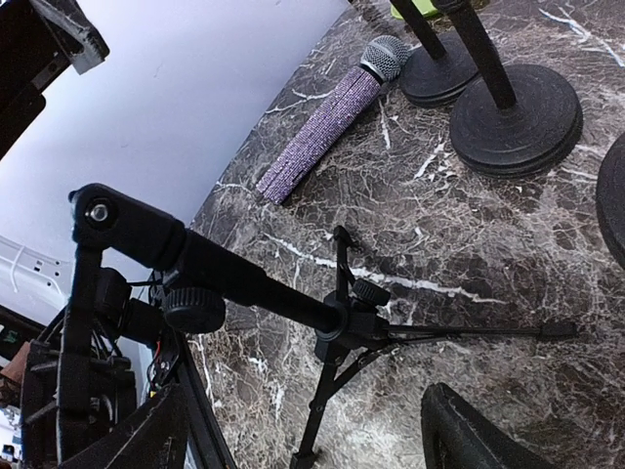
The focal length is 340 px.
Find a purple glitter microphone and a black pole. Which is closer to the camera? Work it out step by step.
Purple glitter microphone: at (385, 56), depth ≈ 31.5 cm
Black pole: at (465, 29), depth ≈ 15.6 cm
Comparison: 15.6 < 31.5
Answer: black pole
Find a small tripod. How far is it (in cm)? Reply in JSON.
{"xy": [365, 329], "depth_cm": 16.7}
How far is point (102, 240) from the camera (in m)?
0.10
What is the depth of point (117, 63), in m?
0.49
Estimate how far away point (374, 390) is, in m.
0.20
